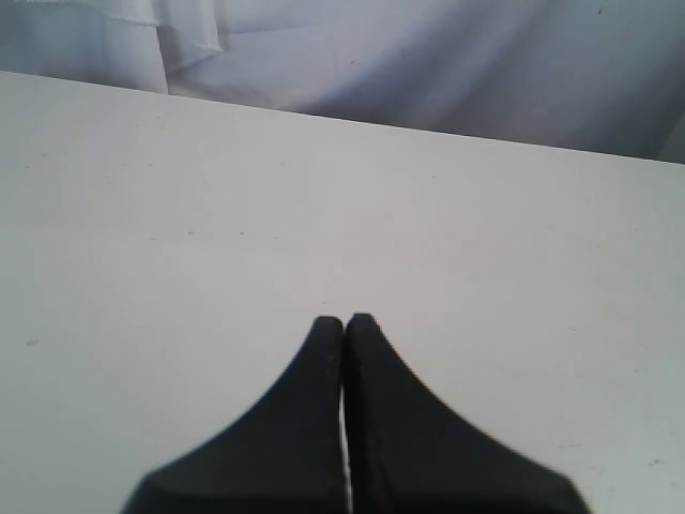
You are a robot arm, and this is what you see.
Question: How much distance separates the camera from point (34, 394)? Use inches. No need to be exact.
Answer: 12 inches.

Question: Point (121, 387) or point (50, 139): which one is nearer the camera?
Answer: Point (121, 387).

Question: Estimate depth: point (124, 455). Use inches. No need to be exact.
Answer: 11 inches.

Question: what is distance of point (434, 306) to the camera
Use inches. No need to be exact.
Answer: 16 inches.

